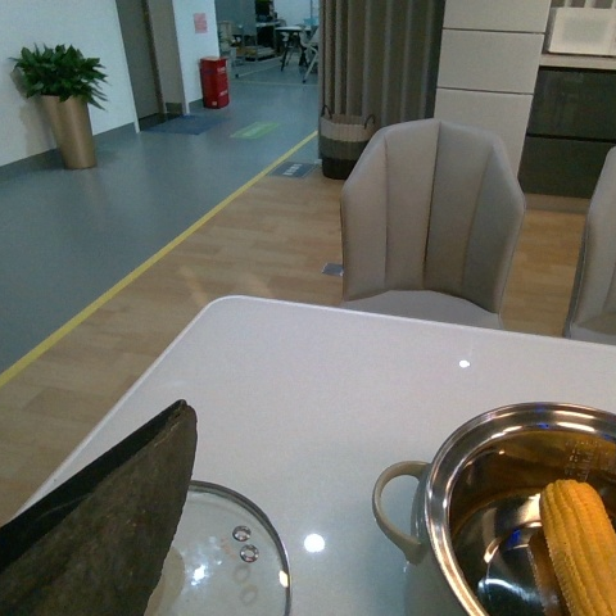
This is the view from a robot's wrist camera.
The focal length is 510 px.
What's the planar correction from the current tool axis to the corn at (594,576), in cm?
14.6 cm right / 24.4 cm down
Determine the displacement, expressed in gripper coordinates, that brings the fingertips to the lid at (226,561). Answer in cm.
12.7 cm left / 35.1 cm down / 21.0 cm forward
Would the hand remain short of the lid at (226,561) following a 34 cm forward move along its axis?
nope
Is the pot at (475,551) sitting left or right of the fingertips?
right
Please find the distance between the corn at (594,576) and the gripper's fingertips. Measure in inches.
12.2 in
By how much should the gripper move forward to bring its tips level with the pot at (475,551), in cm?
18.3 cm
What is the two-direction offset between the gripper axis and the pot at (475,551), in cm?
8.5 cm right / 29.9 cm down
